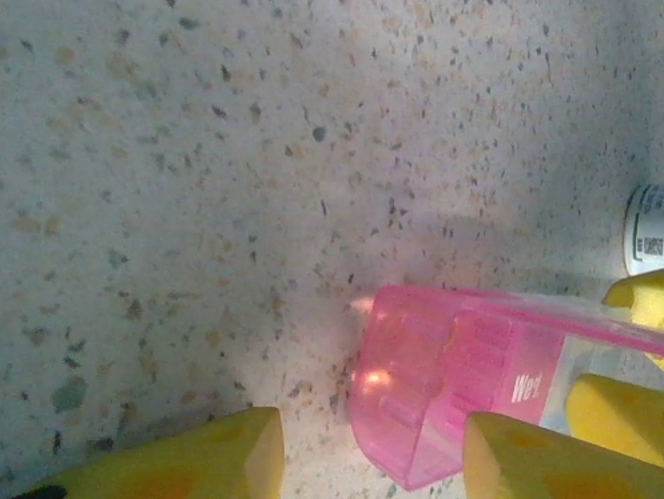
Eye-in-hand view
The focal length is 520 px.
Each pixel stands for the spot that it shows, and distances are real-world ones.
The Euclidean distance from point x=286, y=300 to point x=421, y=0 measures 79 millimetres.
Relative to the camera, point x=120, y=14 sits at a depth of 77 millimetres.
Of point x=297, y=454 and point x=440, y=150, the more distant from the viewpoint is point x=440, y=150.
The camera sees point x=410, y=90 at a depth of 123 millimetres.
